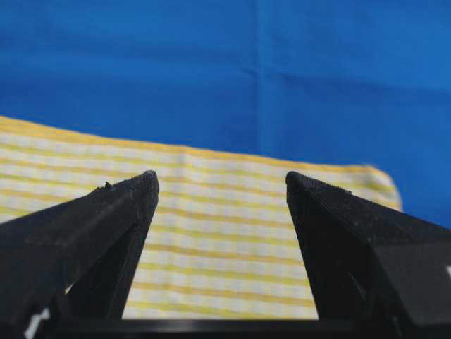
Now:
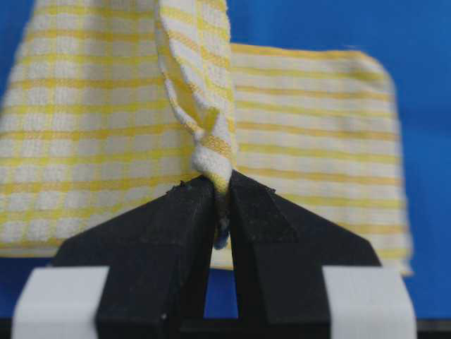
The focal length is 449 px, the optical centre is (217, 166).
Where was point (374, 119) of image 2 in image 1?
hidden
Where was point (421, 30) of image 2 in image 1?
[424, 147]
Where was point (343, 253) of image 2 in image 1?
on the gripper
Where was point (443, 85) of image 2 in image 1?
[441, 194]
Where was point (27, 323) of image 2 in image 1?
out of view
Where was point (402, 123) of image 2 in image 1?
hidden
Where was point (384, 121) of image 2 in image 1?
hidden
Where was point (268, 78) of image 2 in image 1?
hidden
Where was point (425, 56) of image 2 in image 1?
[427, 169]
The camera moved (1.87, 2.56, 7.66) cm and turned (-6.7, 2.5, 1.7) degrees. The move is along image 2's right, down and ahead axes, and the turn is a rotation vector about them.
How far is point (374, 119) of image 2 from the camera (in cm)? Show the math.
Same point in image 1: hidden, so can't triangulate
Estimated depth ≈ 25.0 cm
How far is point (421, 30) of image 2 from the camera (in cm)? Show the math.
Same point in image 1: (424, 147)
Lens distortion: small
With the camera's turn undone = (424, 147) rotated by (6.7, -2.5, -1.7) degrees = (402, 89)
Disparity in y = 89 - 30 = 59 px
Pixels from centre = 89 - 166 = -77 px
Depth = (focal length · move down - pixels from centre · move ahead) / disparity = (449 · 2.56 - (-77) · 7.66) / 59 = (1149.44 - (-589.82)) / 59 = 1739.26 / 59 = 29.5 cm
